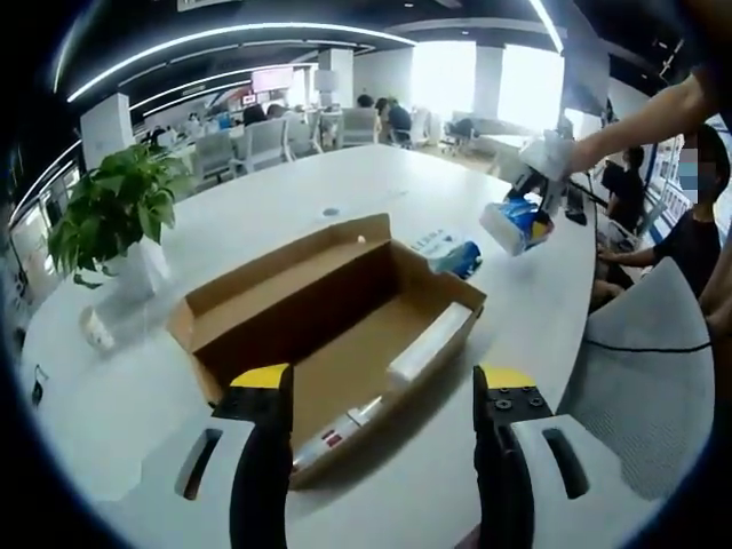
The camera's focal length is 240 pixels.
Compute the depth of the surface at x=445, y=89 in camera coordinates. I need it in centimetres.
398.5

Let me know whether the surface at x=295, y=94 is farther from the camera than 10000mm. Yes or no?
No.

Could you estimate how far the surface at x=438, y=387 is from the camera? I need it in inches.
10.2

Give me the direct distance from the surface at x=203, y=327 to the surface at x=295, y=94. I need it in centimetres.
606.5

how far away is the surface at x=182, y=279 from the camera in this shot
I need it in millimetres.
387

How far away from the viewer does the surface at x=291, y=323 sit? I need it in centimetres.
26.5

